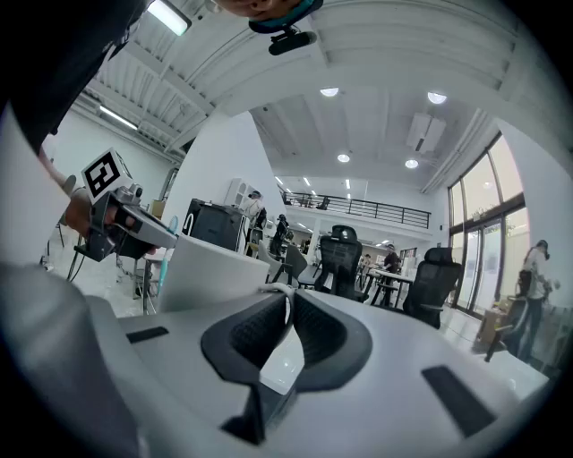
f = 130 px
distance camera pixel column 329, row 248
Pixel column 329, row 248 sits about 1.38 meters away.

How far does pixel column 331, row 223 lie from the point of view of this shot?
About 6.24 meters.

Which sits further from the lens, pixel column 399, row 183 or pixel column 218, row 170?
Pixel column 399, row 183.

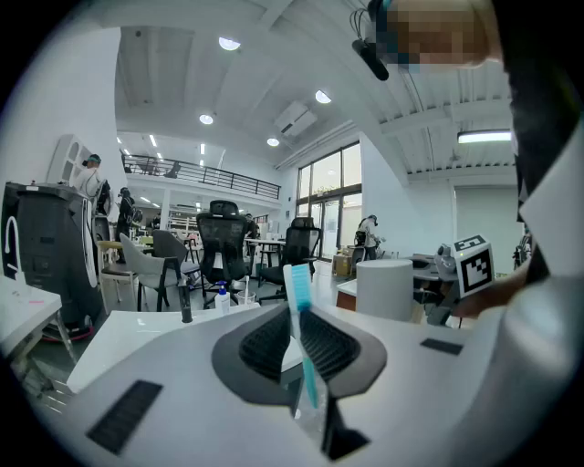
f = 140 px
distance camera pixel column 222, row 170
Pixel column 222, row 170 sits about 5.37 meters away.

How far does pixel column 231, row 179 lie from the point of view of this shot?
About 5.61 meters.

